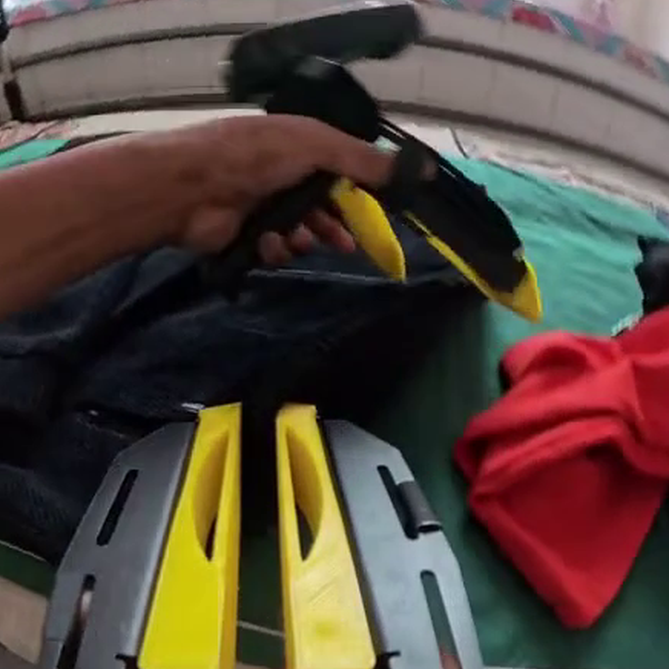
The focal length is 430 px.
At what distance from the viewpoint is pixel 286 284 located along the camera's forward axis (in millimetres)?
451

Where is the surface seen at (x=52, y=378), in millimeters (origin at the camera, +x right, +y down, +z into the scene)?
(-235, 29, 312)

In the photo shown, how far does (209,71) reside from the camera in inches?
58.53

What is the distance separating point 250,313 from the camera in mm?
418

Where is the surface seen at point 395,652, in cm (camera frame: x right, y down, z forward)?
(1.1, 4.8, 5.5)

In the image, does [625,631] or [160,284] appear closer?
[625,631]

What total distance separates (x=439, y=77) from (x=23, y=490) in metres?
1.74

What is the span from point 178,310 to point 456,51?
1534mm

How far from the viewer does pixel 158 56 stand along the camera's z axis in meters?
1.44

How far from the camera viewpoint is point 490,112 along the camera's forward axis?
5.037 feet

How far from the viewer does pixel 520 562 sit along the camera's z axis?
0.904ft

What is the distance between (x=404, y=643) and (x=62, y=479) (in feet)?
1.03

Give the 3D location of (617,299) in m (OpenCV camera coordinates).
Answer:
(0.404, -0.064, 0.558)

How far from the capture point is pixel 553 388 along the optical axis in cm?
35.3

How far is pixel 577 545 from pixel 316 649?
1.020 feet

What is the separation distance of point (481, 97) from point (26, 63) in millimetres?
1828

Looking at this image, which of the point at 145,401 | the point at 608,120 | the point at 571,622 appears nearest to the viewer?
the point at 571,622

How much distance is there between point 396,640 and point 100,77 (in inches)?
80.11

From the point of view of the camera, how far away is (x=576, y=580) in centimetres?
25.8

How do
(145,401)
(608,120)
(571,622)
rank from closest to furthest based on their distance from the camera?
1. (571,622)
2. (145,401)
3. (608,120)

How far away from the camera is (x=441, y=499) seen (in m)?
0.33

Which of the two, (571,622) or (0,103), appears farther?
(0,103)

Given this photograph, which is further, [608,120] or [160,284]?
[608,120]
